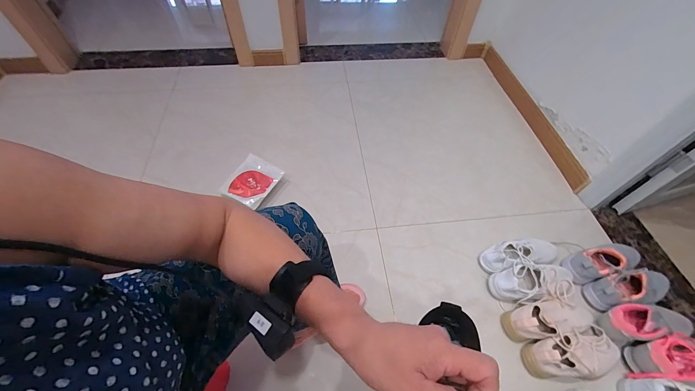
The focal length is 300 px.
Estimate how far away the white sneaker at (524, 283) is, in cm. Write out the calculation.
Edges: (487, 283), (573, 283)
True size across the view ≈ 24.4 cm
Size in pixels = 573 - 487 = 86 px
Distance = focal length × true size / size in pixels = 300 × 24.4 / 86 = 85.1 cm
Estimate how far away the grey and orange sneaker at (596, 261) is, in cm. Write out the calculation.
Edges: (569, 271), (637, 250)
True size across the view ≈ 20.8 cm
Size in pixels = √((637 - 569)² + (271 - 250)²) = 71 px
Distance = focal length × true size / size in pixels = 300 × 20.8 / 71 = 87.9 cm
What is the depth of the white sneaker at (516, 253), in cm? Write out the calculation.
Edges: (477, 261), (556, 248)
True size across the view ≈ 24.3 cm
Size in pixels = √((556 - 477)² + (261 - 248)²) = 80 px
Distance = focal length × true size / size in pixels = 300 × 24.3 / 80 = 91.1 cm
